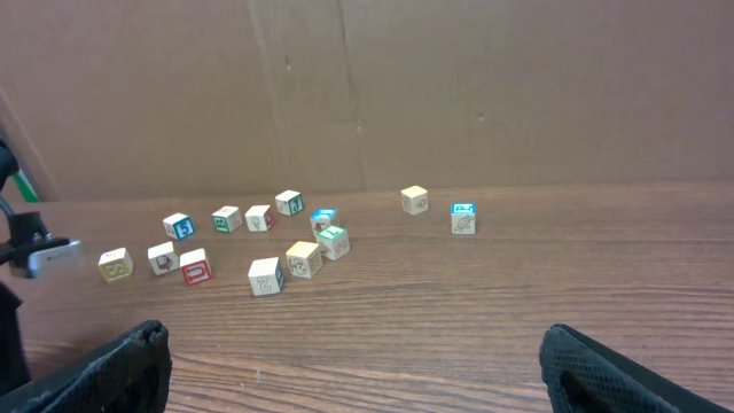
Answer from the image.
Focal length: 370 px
- What left-right shift would put the TCP in line with the lettered cube at (304, 254)?
a: 0.071m to the left
b: 0.071m to the right
- a: 0.071m to the left
- If the end effector travels 0.2m straight along where it's pointed, does it stop short of the lettered cube at (304, 254)?
a: Yes
b: No
- a: Yes
- Fingertips to the numbered cube at (266, 271): how far?
a: 0.909m
b: 1.488m
c: 0.339m
d: 0.555m
- c: 0.339m
